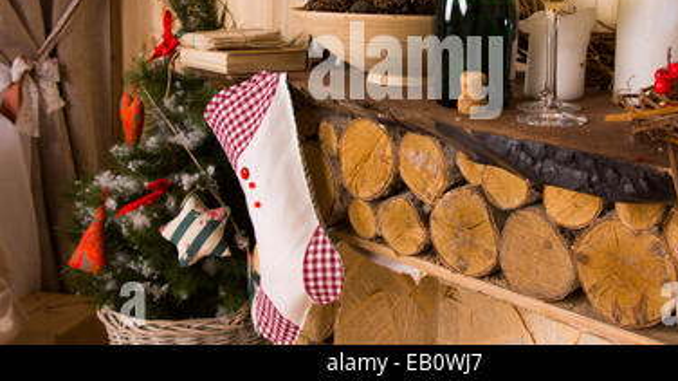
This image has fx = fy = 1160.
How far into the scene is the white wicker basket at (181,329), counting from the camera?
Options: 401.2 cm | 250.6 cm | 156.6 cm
156.6 cm
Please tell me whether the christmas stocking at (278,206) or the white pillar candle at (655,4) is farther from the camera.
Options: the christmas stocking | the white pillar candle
the christmas stocking
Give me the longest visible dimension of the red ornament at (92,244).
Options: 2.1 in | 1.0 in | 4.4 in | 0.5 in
4.4 in
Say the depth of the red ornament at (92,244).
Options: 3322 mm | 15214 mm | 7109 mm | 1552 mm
1552 mm
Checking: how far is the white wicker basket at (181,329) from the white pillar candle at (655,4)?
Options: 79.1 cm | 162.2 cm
79.1 cm
